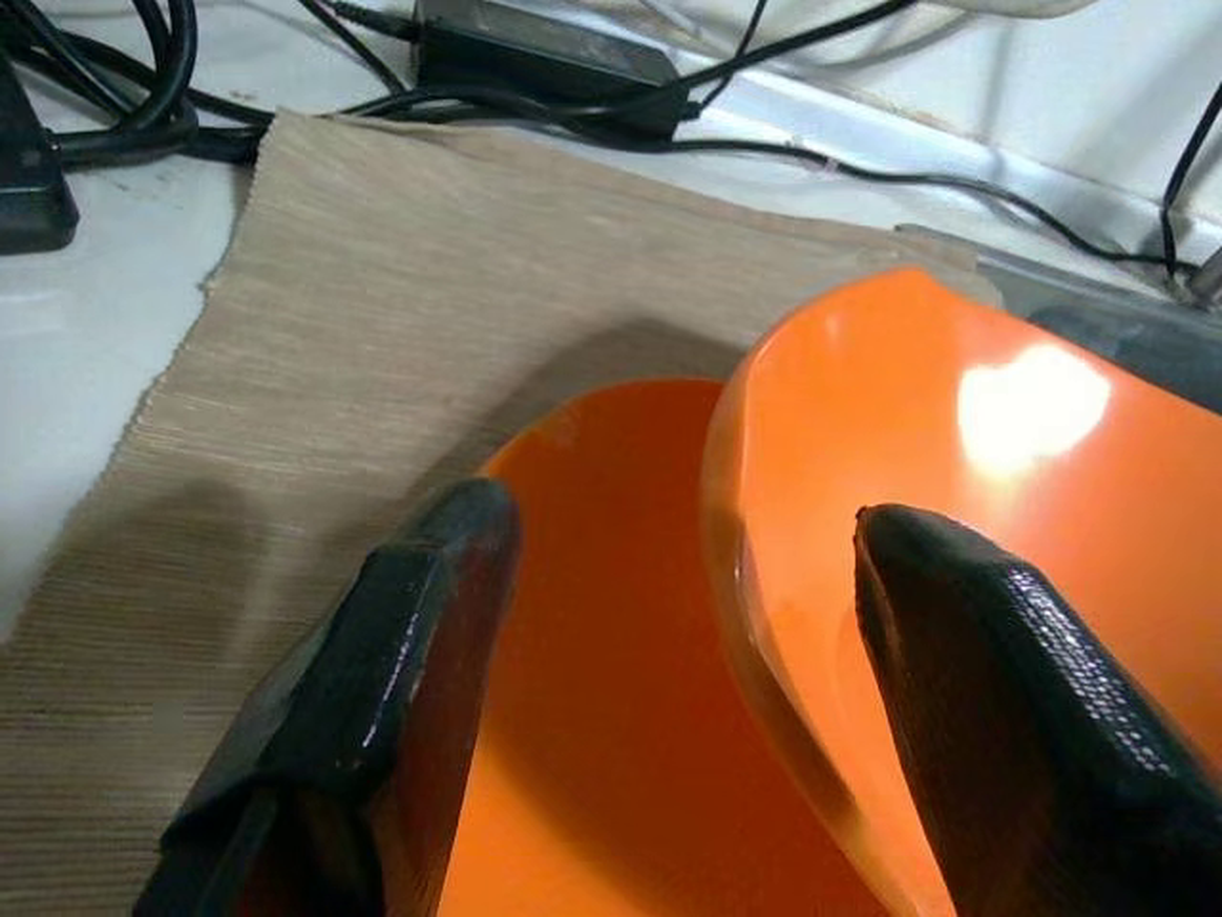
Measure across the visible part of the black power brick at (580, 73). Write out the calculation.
Physical span: about 13.1 cm
Edge pixels: (417, 35), (686, 99)
Span in the image = sqrt((686 - 417)^2 + (99 - 35)^2) = 277 px
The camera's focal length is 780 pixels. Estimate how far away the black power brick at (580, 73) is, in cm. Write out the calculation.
Depth = focal length * physical span / span in the image = 780 * 13.1 / 277 = 36.9 cm
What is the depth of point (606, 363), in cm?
25.0
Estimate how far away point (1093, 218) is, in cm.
52.0
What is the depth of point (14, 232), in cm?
19.8
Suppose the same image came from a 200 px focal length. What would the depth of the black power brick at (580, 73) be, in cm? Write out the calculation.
Depth = focal length * physical span / span in the image = 200 * 13.1 / 277 = 9.5 cm
